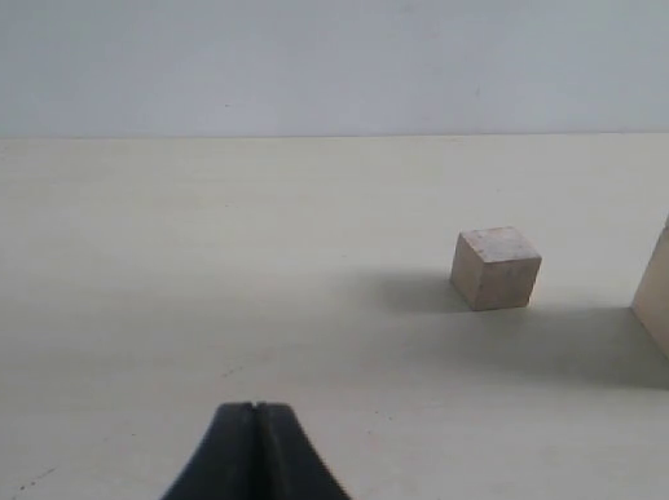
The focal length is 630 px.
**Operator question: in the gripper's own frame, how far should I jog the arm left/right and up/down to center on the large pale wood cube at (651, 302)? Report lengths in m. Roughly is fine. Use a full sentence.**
To line the gripper up with the large pale wood cube at (651, 302) in its own frame, it should move 0.25 m to the right and 0.08 m down.

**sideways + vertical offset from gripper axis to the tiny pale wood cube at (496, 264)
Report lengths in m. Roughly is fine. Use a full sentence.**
The alignment correction needed for the tiny pale wood cube at (496, 264) in the gripper's own frame is 0.15 m to the right and 0.06 m down.

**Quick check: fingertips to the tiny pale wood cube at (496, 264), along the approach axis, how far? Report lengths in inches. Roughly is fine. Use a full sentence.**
The fingertips would draw even with the tiny pale wood cube at (496, 264) after a forward move of 11 in.

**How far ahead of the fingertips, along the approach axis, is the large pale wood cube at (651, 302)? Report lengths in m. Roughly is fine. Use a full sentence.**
Depth-wise, along the approach, the large pale wood cube at (651, 302) lies in front of the fingers by 0.28 m.

